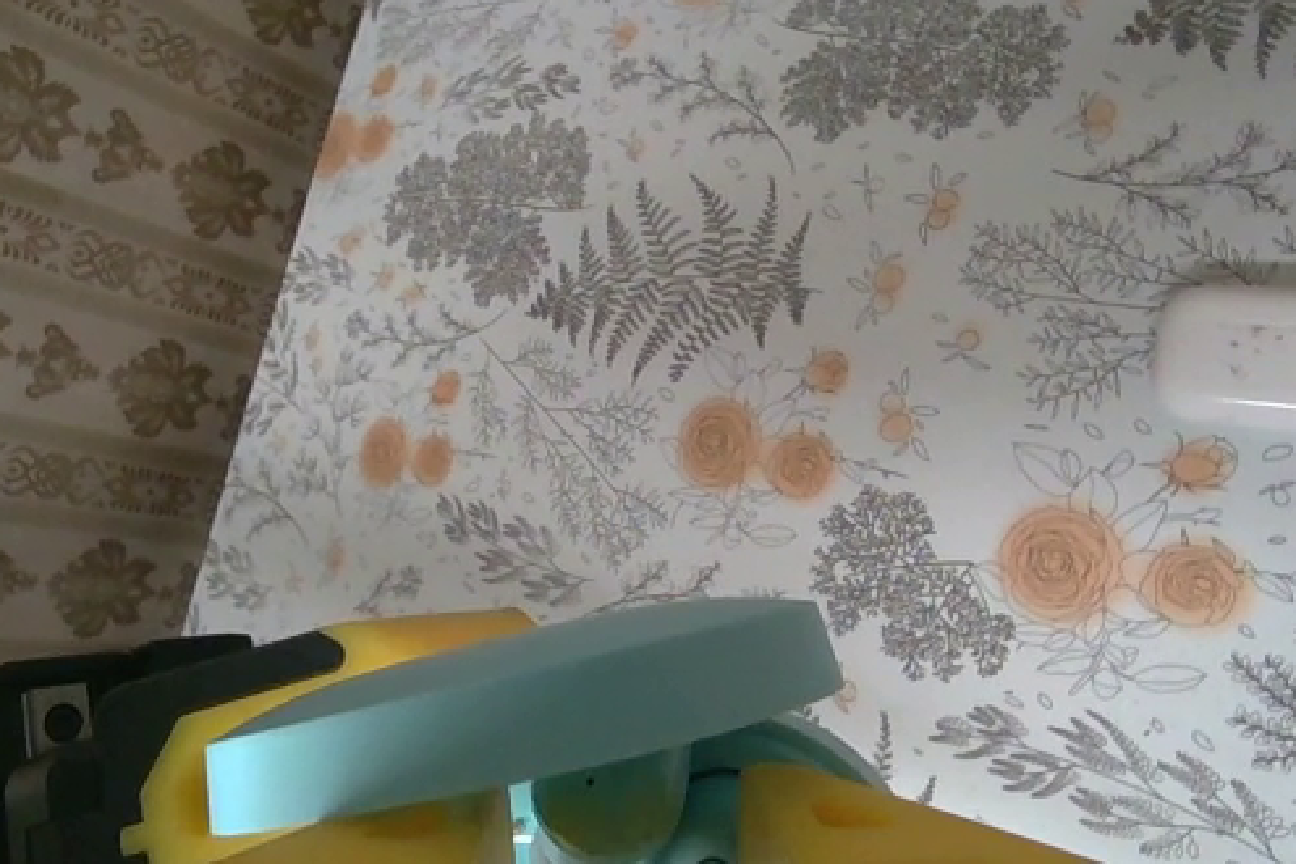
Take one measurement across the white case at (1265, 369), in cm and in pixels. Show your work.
Physical span: about 4.2 cm
Edges: (1263, 424), (1270, 288)
Span in the image = sqrt((1270 - 1263)^2 + (424 - 288)^2) = 136 px
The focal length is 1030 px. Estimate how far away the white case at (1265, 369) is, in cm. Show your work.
Depth = focal length * physical span / span in the image = 1030 * 4.2 / 136 = 31.8 cm
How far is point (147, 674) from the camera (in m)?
0.166
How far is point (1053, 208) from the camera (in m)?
0.376
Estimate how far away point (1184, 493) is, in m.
0.333
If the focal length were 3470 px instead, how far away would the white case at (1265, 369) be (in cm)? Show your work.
Depth = focal length * physical span / span in the image = 3470 * 4.2 / 136 = 107.2 cm
